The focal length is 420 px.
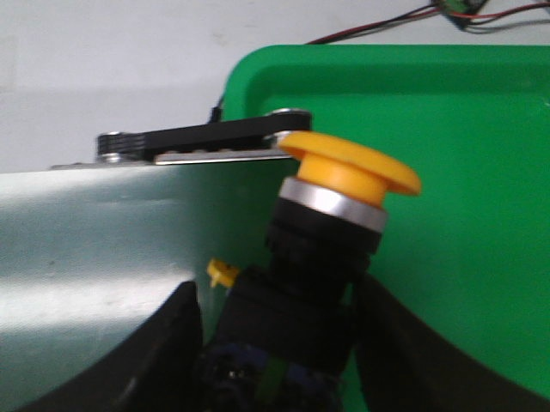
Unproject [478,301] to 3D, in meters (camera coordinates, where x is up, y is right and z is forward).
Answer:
(-0.069, 0.131, 0.278)

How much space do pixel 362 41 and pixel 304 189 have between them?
0.24 metres

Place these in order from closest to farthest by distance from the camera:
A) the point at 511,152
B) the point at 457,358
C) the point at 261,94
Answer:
1. the point at 457,358
2. the point at 261,94
3. the point at 511,152

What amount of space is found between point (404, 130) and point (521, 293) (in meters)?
0.13

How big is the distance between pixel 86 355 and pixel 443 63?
262mm

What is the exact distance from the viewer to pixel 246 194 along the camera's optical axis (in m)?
0.20

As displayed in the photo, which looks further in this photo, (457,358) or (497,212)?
(497,212)

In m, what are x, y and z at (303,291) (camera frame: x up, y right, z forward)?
(-0.023, 0.006, 0.102)

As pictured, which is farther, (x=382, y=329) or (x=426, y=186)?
(x=426, y=186)

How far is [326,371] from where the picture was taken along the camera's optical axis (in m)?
0.10

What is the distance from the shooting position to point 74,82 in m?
0.28

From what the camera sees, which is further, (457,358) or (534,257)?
(534,257)

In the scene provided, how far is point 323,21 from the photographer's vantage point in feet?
1.02

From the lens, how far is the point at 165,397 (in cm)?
6.5

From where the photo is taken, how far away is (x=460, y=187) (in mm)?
294

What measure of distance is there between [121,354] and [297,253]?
0.04m

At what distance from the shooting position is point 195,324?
0.09 meters

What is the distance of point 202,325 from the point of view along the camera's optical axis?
89 millimetres

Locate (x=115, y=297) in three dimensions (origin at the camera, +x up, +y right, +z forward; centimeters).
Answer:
(-4.3, -7.0, 18.2)

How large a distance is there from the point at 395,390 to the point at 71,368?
15.4cm

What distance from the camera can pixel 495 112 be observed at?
0.31 metres

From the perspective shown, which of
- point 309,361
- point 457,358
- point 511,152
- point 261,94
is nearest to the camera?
point 457,358

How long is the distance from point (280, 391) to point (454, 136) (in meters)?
0.26
